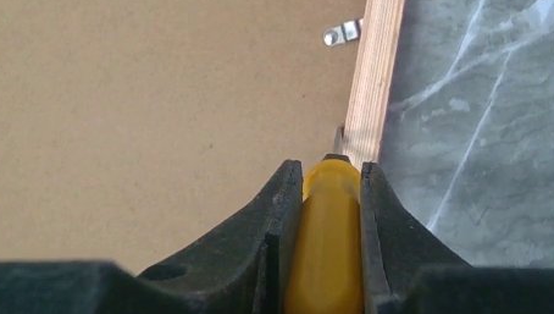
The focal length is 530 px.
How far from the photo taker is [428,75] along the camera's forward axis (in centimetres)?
22.3

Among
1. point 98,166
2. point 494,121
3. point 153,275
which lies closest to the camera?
point 153,275

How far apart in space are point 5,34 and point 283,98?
0.467 ft

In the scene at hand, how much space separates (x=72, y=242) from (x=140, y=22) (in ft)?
0.351

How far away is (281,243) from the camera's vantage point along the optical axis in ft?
0.315

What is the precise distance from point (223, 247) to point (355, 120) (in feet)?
0.449

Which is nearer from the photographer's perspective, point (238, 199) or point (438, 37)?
point (438, 37)

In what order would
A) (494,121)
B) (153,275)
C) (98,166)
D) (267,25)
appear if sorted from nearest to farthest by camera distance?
(153,275) → (494,121) → (267,25) → (98,166)

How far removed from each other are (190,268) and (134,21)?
20.1cm

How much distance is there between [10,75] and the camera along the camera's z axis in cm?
27.2

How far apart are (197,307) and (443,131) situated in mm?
189

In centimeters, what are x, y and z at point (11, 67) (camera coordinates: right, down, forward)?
(-12.7, -4.4, 27.2)

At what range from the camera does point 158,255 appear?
255mm

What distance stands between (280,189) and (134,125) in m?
0.153

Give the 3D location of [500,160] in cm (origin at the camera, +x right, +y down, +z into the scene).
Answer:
(9.5, 0.2, 21.6)

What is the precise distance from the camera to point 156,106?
25.4cm

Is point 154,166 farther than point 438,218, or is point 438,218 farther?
point 154,166

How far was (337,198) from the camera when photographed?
12.2cm

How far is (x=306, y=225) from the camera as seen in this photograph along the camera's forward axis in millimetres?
116

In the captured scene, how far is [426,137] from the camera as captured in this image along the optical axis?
0.734ft

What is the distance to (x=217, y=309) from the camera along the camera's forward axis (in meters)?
0.059

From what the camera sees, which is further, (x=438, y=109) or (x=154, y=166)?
(x=154, y=166)

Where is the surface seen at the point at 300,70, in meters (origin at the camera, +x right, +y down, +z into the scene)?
(0.011, -0.039, 0.237)
